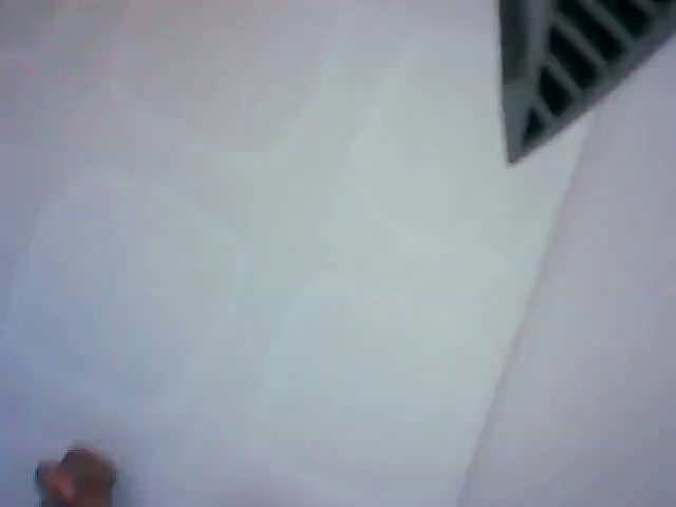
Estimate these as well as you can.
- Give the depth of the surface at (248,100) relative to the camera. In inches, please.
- 10.8 inches from the camera.
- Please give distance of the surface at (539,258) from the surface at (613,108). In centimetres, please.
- Best guess: 9.3 centimetres.
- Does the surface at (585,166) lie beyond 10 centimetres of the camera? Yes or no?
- Yes
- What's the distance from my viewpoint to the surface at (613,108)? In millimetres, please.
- About 266 millimetres from the camera.
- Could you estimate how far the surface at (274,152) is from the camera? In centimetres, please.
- It's 27.4 centimetres away.
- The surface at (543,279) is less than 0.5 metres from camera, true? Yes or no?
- Yes
